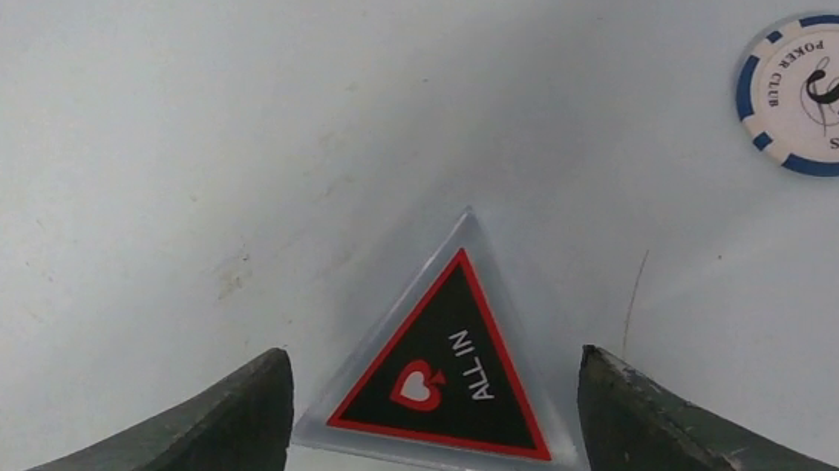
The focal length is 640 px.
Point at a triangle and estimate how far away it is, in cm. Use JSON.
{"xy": [437, 392], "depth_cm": 14.9}
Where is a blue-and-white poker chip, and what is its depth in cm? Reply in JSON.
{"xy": [830, 92], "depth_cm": 15.0}
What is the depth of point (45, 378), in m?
0.176
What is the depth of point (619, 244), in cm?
15.5
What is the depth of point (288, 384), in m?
0.142
